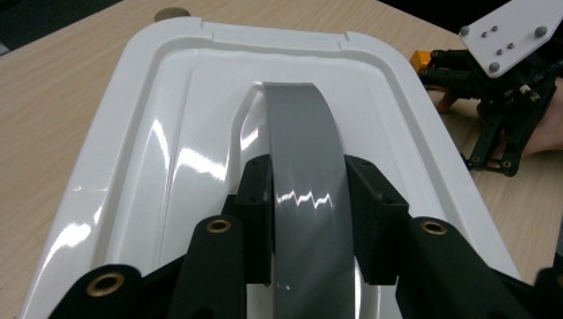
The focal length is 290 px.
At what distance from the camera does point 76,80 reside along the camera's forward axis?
13.24 inches

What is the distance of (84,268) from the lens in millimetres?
87

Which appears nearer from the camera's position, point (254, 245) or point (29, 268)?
point (254, 245)

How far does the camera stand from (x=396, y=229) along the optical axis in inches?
2.91

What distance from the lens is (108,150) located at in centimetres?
11.8

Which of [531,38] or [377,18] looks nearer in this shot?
[531,38]

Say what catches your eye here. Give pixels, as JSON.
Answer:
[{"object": "glossy lid", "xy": [158, 139]}, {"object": "grey handle", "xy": [301, 133]}]

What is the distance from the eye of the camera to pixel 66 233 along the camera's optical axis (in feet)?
0.298

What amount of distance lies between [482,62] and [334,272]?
0.753 ft

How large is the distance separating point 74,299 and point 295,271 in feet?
0.164

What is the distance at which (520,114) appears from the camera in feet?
0.805

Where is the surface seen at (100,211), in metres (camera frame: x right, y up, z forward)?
(-0.061, -0.017, 0.097)

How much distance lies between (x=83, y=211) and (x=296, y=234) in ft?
0.233

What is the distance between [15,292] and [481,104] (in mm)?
417

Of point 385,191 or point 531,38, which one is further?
point 531,38

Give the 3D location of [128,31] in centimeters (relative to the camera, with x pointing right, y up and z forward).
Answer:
(-20.7, 17.3, 39.3)

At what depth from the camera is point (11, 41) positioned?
139.2cm

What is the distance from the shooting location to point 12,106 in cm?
31.0
